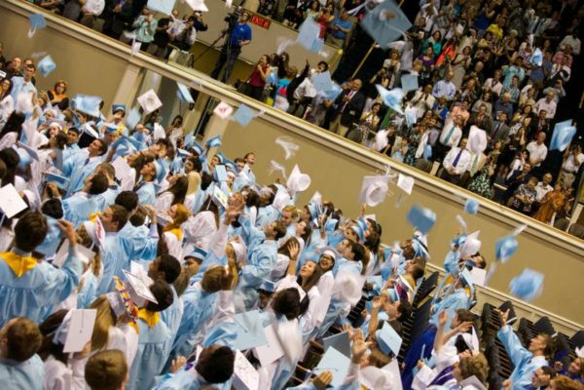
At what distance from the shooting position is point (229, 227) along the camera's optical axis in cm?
820

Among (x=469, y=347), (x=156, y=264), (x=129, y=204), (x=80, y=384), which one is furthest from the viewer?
(x=469, y=347)

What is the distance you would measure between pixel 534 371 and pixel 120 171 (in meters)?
4.75

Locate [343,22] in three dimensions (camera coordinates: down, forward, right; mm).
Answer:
(-3900, 18719, 1160)

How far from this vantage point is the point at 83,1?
16812mm

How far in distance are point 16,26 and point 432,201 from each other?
906 cm

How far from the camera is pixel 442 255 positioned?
1591cm

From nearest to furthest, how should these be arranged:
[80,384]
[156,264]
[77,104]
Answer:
1. [80,384]
2. [156,264]
3. [77,104]

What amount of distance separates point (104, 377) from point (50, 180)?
501cm

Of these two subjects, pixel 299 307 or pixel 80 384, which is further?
pixel 299 307

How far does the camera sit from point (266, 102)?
654 inches

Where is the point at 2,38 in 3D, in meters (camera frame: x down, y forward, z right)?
(-3.19, 16.86, -5.92)

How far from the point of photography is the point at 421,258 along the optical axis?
38.1 ft

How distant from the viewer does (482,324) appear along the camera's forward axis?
12.3 m

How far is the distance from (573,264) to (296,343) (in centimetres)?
1118

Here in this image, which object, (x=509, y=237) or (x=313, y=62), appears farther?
(x=313, y=62)

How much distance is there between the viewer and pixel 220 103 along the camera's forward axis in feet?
50.4

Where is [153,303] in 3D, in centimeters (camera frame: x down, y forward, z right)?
(68, 517, -87)

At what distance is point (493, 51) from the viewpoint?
60.5 feet

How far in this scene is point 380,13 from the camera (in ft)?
37.7

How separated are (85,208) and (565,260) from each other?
11.2 m

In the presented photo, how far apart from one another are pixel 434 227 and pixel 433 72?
368cm

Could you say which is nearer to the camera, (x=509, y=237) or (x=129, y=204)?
(x=129, y=204)
